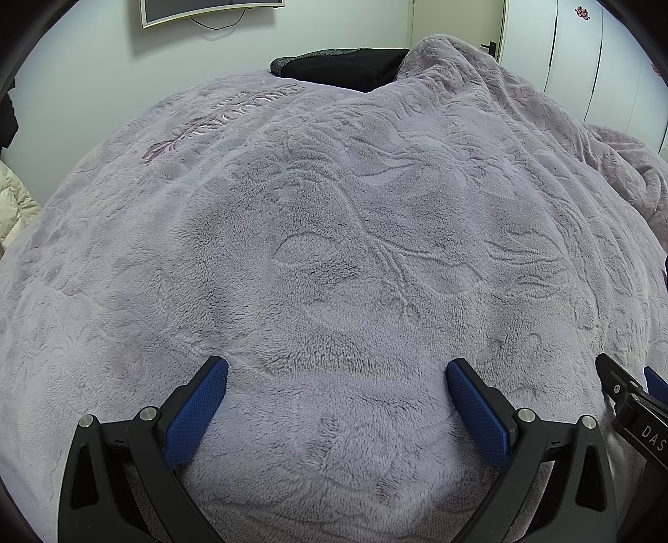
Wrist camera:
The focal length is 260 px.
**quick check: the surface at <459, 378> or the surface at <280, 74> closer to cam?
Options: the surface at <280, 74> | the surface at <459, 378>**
the surface at <459, 378>

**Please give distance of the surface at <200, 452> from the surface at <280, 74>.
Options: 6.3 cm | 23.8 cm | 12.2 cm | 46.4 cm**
46.4 cm

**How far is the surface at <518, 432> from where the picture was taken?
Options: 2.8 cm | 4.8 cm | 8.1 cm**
4.8 cm

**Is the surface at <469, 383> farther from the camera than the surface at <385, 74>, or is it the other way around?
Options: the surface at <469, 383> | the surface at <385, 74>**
the surface at <385, 74>

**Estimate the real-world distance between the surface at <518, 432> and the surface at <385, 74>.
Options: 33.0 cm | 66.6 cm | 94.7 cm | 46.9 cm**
46.9 cm

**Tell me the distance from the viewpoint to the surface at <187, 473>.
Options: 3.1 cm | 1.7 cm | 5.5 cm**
5.5 cm

